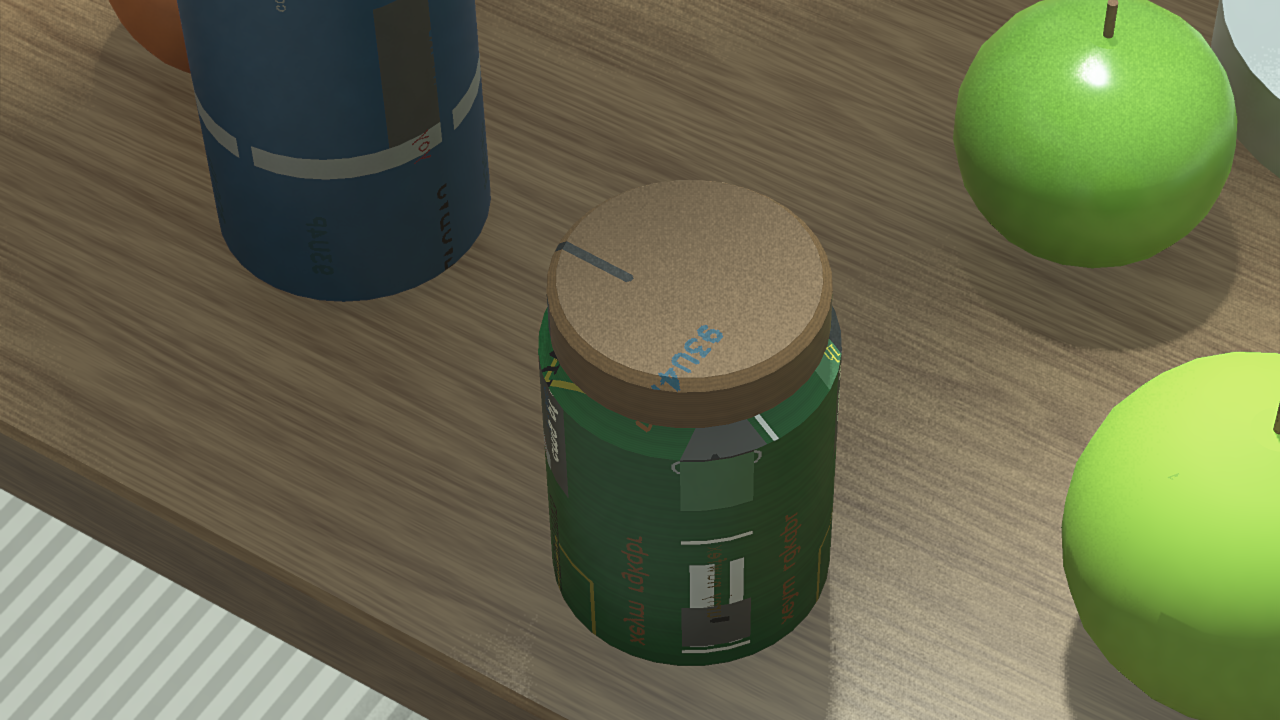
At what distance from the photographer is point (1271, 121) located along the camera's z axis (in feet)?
2.311

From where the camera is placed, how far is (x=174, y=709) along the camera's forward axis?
163.7cm

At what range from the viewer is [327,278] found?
0.677m

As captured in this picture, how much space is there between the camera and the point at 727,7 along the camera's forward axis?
75.8 cm

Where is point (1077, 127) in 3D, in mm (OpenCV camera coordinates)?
(101, -54, 650)

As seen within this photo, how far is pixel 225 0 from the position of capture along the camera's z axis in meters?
0.615

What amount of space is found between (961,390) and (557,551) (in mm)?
114

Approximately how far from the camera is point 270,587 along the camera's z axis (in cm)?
64.4

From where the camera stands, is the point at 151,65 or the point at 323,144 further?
the point at 151,65

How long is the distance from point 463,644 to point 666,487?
0.272 ft

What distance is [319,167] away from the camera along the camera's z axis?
2.126ft

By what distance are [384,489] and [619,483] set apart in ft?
0.329

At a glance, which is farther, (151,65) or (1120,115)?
(151,65)

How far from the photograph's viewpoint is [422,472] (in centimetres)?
65.6

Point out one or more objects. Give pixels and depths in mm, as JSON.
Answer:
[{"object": "jar", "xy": [690, 420], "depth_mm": 552}]

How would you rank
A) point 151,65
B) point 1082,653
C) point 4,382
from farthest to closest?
point 151,65 → point 4,382 → point 1082,653

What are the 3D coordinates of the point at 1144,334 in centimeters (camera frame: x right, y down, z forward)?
(12.2, -0.6, 68.0)
